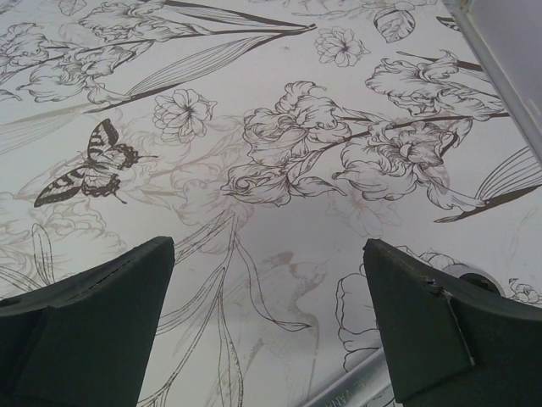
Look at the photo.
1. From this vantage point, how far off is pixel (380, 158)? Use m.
0.271 meters
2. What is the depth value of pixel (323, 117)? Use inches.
11.5 inches
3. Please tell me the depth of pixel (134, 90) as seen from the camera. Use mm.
302 millimeters
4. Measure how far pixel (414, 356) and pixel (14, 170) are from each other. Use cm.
29.8 centimeters
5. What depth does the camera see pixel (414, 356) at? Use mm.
101 millimeters
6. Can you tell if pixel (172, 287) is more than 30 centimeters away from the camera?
No
